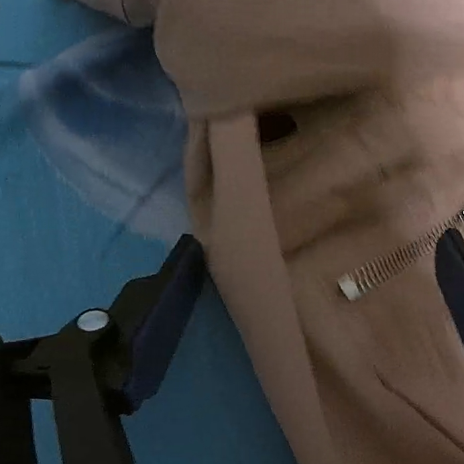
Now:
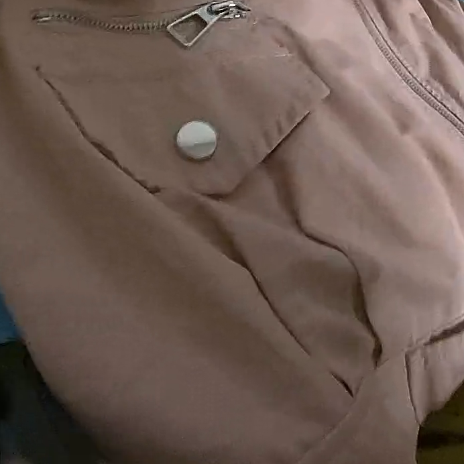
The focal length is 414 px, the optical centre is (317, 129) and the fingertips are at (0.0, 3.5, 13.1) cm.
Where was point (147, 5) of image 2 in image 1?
[428, 208]
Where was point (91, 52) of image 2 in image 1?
[412, 316]
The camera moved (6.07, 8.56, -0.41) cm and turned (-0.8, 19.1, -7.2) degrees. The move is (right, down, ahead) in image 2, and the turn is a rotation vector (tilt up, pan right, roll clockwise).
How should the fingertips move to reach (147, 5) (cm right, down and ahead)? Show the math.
Match in image 1: (428, 208)
Lens distortion: too large to triangulate
Depth ≈ 15.8 cm
Right of the camera ≈ -7.2 cm
Down from the camera ≈ -5.2 cm
From the fingertips = (right, down, depth) - fingertips = (-7.2, -5.2, 15.8) - (0.0, 3.5, 13.1) = (-7.2, -8.7, 2.7) cm
Would the fingertips close on that exact spot? no
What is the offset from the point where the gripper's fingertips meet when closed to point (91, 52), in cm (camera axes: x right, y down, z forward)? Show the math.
Match in image 1: (412, 316)
Lens distortion: too large to triangulate
Depth ≈ 13.1 cm
Right of the camera ≈ -8.1 cm
Down from the camera ≈ -2.8 cm
From the fingertips = (right, down, depth) - fingertips = (-8.1, -2.8, 13.1) - (0.0, 3.5, 13.1) = (-8.1, -6.3, 0.0) cm
Would the fingertips close on that exact spot? no
